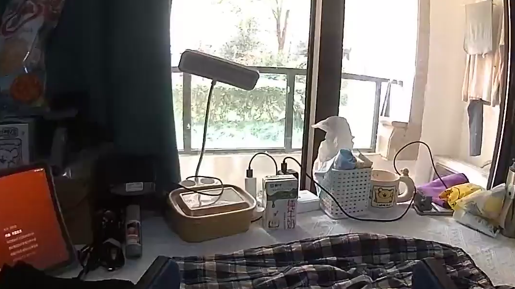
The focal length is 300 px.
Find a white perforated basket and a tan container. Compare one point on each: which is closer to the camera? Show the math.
White perforated basket: at (351, 186), depth ≈ 62.8 cm
Tan container: at (211, 221), depth ≈ 50.8 cm
Compare the depths: 50.8 < 62.8
Answer: tan container
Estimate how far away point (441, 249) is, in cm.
45.4
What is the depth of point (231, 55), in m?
1.757
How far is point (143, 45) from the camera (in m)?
0.444
